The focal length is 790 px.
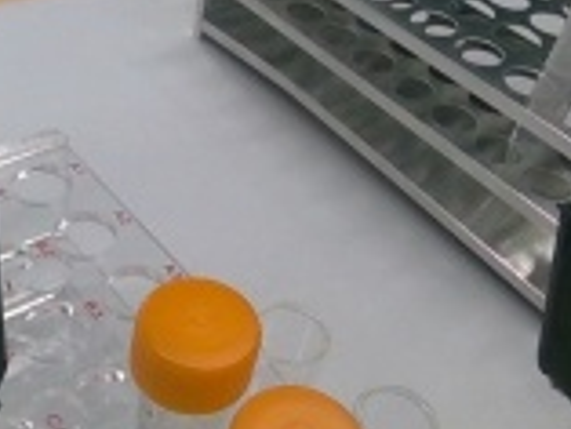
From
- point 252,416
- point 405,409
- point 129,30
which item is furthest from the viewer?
point 129,30

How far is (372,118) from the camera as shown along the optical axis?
1.175 feet

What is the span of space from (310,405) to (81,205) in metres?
0.120

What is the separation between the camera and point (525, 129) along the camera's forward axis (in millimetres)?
301

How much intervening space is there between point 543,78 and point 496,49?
0.90 inches

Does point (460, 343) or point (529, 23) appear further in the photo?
point (529, 23)

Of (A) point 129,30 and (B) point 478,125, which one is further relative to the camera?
(A) point 129,30

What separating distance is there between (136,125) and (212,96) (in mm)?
47

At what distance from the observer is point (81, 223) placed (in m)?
0.212

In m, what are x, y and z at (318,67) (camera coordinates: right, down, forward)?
(0.014, -0.070, 0.381)

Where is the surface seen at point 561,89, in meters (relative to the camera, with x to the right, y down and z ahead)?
(0.098, -0.045, 0.299)

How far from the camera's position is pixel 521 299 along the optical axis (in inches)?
12.62

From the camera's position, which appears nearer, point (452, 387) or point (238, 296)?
point (238, 296)

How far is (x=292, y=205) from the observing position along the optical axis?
13.33 inches

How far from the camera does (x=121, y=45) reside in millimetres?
410

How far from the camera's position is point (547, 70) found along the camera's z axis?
30.6 cm

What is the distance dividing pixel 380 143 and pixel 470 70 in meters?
0.062

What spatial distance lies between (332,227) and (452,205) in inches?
1.91

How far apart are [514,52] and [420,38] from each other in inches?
1.41

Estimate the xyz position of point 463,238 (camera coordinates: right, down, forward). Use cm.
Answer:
(7.0, 1.0, 32.5)

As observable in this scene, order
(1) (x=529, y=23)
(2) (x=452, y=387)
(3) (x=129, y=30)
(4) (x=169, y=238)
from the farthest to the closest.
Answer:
1. (3) (x=129, y=30)
2. (1) (x=529, y=23)
3. (4) (x=169, y=238)
4. (2) (x=452, y=387)

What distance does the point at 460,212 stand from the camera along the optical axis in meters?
0.326

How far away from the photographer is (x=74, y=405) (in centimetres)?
16.9
